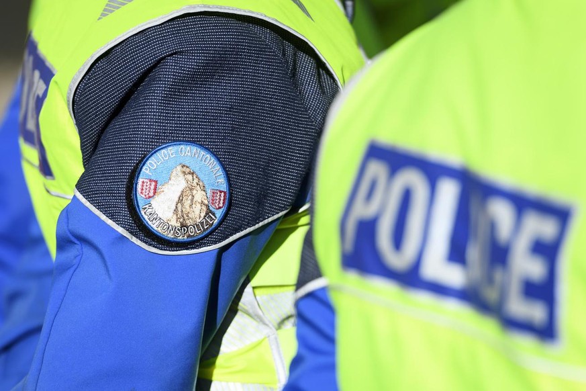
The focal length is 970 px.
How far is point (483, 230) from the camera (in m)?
0.613
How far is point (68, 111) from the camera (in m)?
0.820
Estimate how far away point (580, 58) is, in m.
0.594
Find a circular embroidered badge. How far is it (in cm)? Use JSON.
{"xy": [181, 191], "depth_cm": 75.9}
